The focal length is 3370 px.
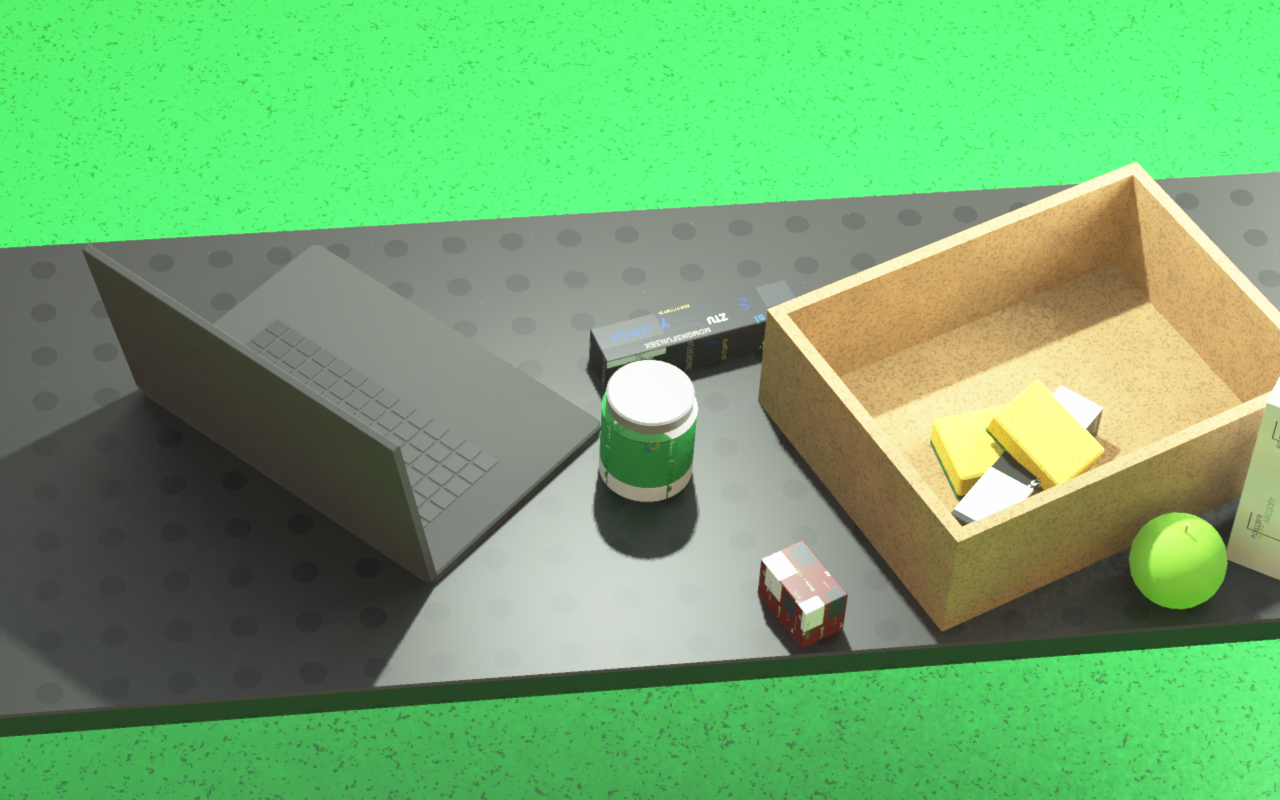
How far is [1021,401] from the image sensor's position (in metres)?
2.94

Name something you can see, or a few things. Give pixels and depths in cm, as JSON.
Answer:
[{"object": "sponge", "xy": [1044, 436], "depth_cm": 293.3}, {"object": "box", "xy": [802, 593], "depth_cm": 283.5}]

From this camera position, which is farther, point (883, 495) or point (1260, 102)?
point (1260, 102)

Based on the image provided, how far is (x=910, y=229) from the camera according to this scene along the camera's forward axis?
319.9cm

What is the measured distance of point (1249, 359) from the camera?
119.18 inches

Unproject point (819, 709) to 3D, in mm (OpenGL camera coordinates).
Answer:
(190, -328, -3570)

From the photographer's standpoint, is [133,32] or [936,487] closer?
[936,487]

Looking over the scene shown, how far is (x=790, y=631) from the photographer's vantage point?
112.71 inches

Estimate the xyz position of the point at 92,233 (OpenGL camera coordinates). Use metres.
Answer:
(-0.649, 0.197, -3.993)

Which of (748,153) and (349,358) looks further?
(748,153)

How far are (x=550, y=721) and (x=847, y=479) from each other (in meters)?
0.72

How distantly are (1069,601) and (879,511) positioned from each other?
7.15 inches

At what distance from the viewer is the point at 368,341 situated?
3.05 meters

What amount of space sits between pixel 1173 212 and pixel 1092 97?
1193 mm

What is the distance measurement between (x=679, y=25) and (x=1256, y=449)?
161.2 cm

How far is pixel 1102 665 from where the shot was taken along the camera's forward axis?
3.63 meters

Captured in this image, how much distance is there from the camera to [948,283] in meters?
3.05

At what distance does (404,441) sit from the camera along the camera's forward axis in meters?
2.98
